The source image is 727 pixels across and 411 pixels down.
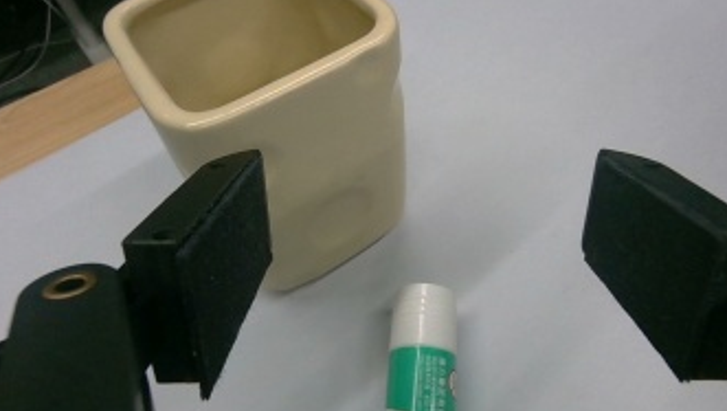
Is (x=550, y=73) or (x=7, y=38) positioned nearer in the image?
(x=550, y=73)

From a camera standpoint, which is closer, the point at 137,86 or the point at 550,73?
the point at 137,86

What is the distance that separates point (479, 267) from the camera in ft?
0.702

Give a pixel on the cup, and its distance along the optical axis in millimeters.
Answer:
(282, 113), 138 millimeters

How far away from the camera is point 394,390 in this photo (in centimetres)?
16.6

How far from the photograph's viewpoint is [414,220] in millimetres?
234

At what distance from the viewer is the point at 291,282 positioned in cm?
20.7

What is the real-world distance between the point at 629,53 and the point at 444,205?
168 mm

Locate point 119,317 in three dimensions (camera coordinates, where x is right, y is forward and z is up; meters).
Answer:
(-0.033, 0.066, -0.015)

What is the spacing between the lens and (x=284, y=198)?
163mm

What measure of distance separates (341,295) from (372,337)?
0.024m

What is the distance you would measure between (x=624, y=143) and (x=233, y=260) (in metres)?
0.231

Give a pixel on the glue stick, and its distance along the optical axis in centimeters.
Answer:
(420, 376), 16.5 centimeters

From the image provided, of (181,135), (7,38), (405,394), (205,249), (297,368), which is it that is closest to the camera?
(205,249)

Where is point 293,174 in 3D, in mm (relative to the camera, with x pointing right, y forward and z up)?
(-23, 157, 10)

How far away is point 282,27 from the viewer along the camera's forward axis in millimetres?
203

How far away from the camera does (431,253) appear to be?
8.72 inches

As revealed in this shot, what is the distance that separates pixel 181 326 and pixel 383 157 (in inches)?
4.49

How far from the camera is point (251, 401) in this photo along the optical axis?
0.192 metres
